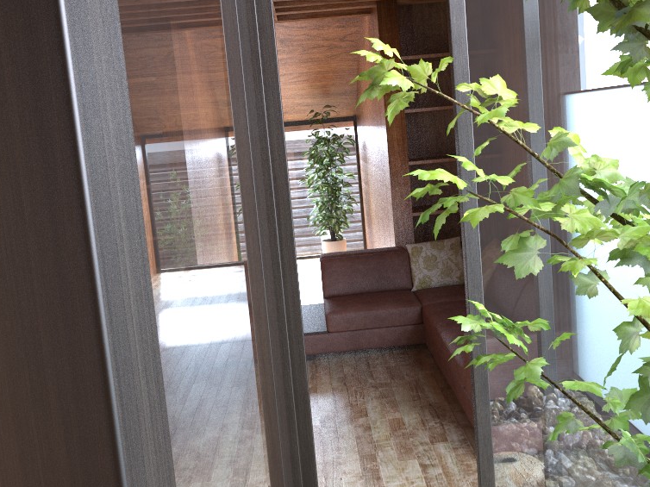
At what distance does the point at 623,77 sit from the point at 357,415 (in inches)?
112

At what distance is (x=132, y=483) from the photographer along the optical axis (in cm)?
20

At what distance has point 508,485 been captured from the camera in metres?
2.40

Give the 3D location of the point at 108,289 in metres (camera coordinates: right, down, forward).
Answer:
(-0.05, 0.01, 0.19)

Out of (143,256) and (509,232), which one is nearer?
(143,256)

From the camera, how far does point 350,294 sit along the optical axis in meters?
5.26

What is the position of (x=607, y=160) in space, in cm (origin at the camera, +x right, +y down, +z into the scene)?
(57, -17, 152)

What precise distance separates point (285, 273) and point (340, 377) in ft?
7.85

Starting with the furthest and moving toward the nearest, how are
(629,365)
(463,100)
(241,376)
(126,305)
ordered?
(629,365) > (463,100) > (241,376) > (126,305)

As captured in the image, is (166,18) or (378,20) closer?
(166,18)

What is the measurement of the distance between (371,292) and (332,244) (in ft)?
9.41

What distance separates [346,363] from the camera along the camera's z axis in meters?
4.78

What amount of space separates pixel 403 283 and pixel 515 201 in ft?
13.1

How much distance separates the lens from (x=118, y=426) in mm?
193

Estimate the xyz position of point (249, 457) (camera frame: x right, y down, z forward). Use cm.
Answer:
(-11, 32, 116)

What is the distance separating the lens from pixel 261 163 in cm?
215

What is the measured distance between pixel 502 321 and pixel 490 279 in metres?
0.77

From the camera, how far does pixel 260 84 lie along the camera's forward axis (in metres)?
2.12

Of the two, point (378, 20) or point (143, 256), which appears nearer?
point (143, 256)

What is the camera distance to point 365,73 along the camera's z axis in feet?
5.30

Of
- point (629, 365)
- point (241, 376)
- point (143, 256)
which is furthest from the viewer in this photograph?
point (629, 365)

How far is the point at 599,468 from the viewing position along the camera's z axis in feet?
7.88

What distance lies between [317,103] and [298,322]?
6.14 metres
